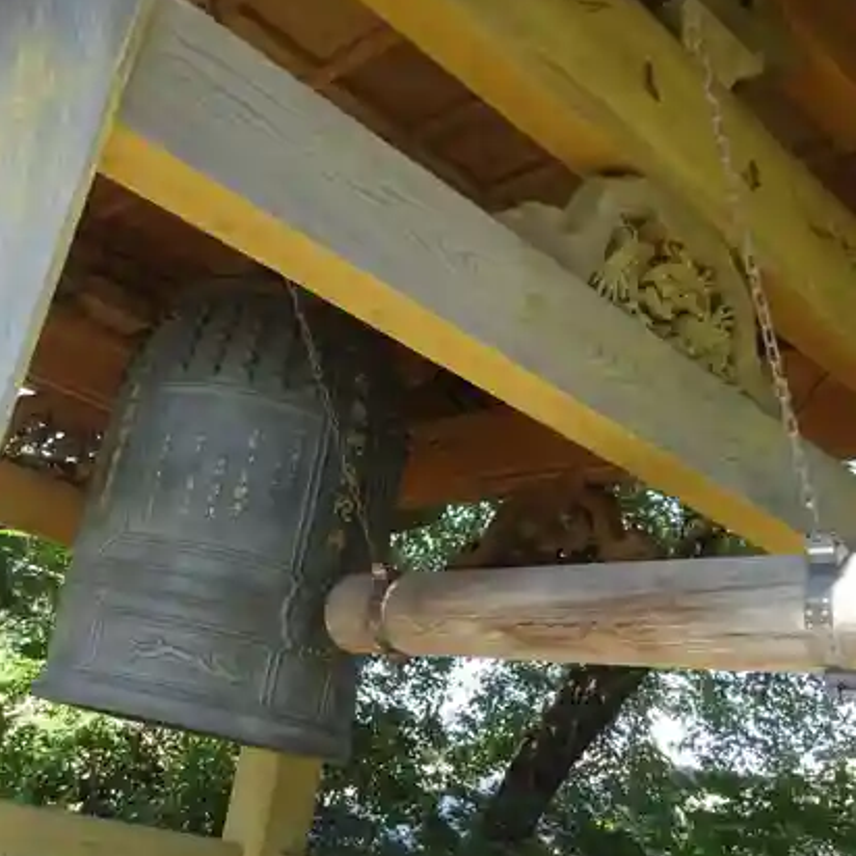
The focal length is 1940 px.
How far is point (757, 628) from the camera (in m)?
3.345
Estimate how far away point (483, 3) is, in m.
3.409
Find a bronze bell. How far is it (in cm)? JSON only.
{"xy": [231, 522], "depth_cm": 405.8}
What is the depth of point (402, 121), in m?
4.281
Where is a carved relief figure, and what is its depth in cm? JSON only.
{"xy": [657, 271], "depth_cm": 372.8}
